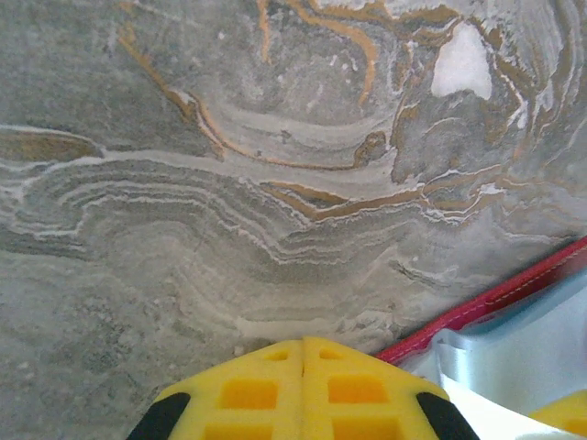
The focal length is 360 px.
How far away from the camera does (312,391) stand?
63 millimetres

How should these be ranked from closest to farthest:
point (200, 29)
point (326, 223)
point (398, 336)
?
point (200, 29)
point (326, 223)
point (398, 336)

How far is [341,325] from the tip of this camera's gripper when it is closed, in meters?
0.013

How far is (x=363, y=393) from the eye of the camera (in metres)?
0.070

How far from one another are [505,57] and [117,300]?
0.112 meters

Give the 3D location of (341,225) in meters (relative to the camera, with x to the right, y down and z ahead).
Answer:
(0.011, 0.001, 0.087)

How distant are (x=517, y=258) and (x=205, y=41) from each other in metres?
0.117

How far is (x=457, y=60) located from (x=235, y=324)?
0.275 ft

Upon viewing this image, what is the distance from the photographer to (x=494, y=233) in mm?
113

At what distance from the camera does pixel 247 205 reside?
7.6 cm

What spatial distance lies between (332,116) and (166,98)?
1.35 inches

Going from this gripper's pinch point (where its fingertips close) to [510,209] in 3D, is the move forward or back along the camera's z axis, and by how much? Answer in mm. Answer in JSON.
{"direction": "forward", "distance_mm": 20}

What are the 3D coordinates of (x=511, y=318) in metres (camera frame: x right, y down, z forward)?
(0.066, 0.031, 0.111)

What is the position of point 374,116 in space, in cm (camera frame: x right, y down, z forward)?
(1.8, -2.4, 8.3)

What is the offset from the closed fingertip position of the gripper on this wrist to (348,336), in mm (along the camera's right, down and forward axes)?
(13, -3, 5)

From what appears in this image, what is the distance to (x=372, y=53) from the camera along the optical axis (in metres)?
0.079

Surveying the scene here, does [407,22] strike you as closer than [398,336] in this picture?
Yes

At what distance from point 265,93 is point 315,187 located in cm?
2.3

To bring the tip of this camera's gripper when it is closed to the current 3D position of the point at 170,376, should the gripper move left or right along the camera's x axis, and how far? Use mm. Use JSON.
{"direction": "left", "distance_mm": 29}

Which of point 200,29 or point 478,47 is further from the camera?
point 478,47

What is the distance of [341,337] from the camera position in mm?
97

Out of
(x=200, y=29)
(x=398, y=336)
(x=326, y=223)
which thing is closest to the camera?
(x=200, y=29)

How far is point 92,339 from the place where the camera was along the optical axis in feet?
0.227

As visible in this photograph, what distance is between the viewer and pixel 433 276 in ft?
0.348

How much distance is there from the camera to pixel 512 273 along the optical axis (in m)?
0.123

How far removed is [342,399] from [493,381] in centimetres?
6.4

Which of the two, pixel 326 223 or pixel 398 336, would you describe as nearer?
pixel 326 223
